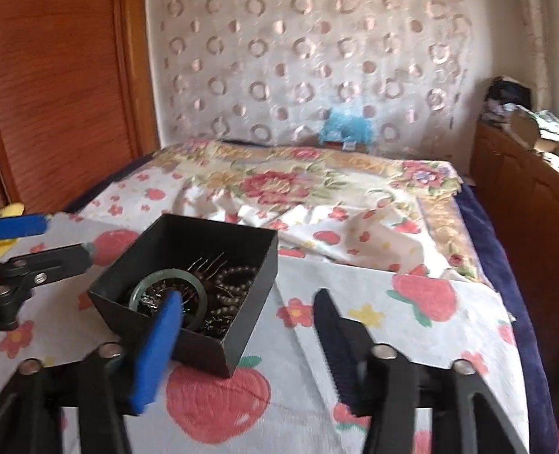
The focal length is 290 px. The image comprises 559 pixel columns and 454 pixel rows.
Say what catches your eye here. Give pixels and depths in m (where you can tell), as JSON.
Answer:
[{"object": "box", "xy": [248, 315], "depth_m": 0.210}, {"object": "wooden wardrobe", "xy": [38, 64], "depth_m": 0.598}, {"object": "bangle", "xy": [197, 290]}]

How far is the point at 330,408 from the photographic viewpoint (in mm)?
177

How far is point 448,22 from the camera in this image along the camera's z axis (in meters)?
1.29

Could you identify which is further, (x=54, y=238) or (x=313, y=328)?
(x=54, y=238)

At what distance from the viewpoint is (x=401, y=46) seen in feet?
4.90

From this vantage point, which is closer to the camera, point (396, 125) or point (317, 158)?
point (317, 158)

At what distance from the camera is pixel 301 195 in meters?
1.03

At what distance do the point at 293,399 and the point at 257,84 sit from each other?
6.669ft

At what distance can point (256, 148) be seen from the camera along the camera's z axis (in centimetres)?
139.6

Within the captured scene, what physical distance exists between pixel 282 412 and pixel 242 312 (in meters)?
0.08

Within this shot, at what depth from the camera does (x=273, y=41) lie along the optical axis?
5.469 feet

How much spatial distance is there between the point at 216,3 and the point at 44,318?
2160mm

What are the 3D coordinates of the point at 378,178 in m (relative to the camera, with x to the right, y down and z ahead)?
(0.427, -0.205, 1.161)

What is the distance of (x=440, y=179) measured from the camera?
3.597 feet

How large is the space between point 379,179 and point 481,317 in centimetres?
97.9

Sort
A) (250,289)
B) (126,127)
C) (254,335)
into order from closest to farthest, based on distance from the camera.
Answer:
(250,289), (254,335), (126,127)

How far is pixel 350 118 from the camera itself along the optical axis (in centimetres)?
186.0

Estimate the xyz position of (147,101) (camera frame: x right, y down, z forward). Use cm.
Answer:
(-103.3, -101.0, 196.0)
